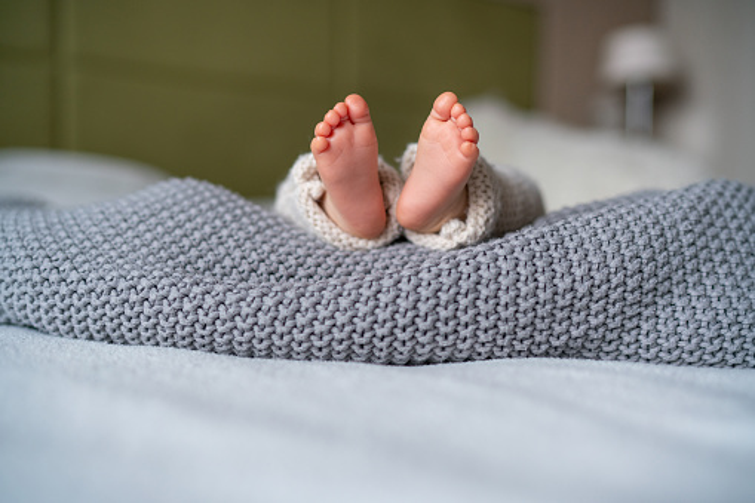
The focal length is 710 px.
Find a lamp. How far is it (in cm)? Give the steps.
Pixel: (638, 70)
Endpoints: (638, 25), (638, 132)
Span in the image = 132 - 25 = 107 px
Actual span ≈ 36.0 cm
Distance from the camera = focal length × actual span / span in the image = 710 × 36.0 / 107 = 238.9 cm
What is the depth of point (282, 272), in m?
0.70
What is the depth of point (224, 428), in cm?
48.8
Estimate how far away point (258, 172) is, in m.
1.78
